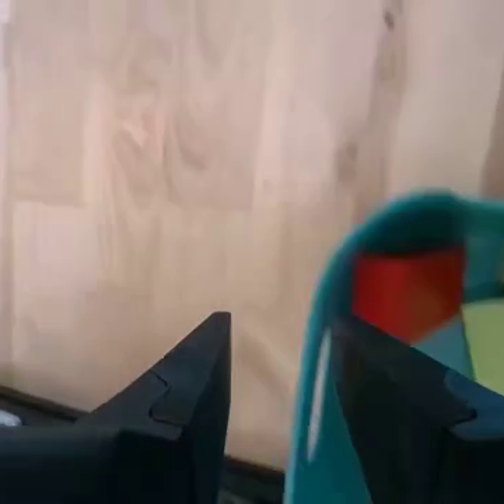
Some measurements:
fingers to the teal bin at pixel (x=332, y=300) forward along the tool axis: 26 millimetres.
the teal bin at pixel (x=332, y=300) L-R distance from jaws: Right by 19 millimetres.
